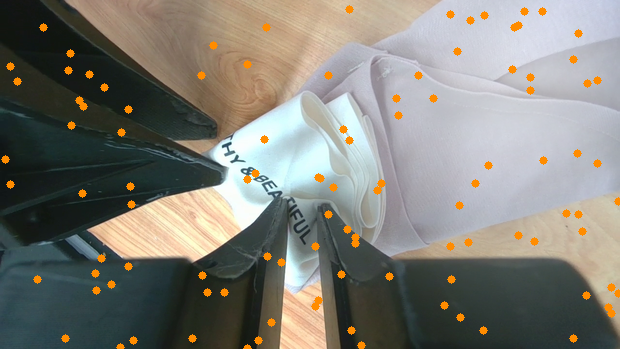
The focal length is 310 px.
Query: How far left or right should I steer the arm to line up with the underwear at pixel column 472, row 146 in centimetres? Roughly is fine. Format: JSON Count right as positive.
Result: {"right_cm": 7}
